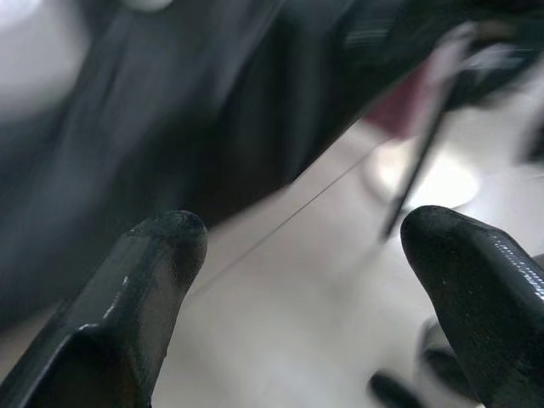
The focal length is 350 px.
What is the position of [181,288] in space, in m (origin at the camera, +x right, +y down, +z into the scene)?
(-0.023, 0.021, 0.086)

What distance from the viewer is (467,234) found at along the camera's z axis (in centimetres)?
7.5

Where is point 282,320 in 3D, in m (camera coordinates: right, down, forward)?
(0.019, 0.270, 0.802)

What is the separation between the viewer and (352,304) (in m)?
0.797

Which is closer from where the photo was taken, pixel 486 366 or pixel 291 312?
pixel 486 366

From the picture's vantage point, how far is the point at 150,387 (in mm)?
72

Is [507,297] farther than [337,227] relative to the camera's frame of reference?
No

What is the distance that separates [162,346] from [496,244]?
0.242ft

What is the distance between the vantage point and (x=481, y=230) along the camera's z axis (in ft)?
0.242

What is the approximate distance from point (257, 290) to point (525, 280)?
2.586 ft

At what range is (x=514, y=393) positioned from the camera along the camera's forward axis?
61 millimetres

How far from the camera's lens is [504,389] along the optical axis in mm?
63

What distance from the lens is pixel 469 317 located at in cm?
7.2

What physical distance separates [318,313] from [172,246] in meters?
0.773

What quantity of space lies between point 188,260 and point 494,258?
67 mm

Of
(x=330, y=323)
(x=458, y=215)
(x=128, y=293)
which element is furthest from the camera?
(x=330, y=323)

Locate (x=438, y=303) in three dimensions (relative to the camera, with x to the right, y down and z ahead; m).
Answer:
(0.040, 0.025, 0.084)

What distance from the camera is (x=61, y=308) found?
0.199ft

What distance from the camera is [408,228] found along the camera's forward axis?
9.9cm

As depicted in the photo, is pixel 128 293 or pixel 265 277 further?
pixel 265 277

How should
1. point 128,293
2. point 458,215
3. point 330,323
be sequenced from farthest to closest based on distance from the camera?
point 330,323
point 458,215
point 128,293

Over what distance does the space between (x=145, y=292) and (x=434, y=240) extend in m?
0.068
